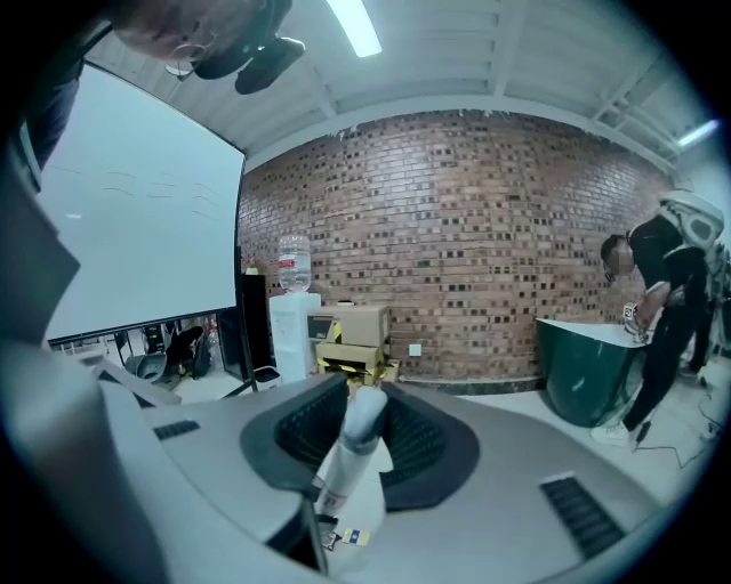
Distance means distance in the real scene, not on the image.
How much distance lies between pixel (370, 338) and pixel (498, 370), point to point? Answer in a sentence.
I get 107.6 cm.
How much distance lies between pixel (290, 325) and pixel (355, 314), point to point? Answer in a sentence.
I get 50.9 cm.
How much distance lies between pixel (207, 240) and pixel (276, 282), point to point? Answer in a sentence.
I get 110.3 cm.
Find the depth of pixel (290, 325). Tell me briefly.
Roughly 117.8 cm.
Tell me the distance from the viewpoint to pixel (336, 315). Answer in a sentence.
It's about 110.2 cm away.
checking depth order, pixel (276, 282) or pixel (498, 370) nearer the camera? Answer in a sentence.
Pixel (498, 370) is in front.
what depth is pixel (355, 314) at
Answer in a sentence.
I'd estimate 105.7 cm.
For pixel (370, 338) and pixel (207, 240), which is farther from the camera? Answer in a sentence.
I'd go with pixel (370, 338).
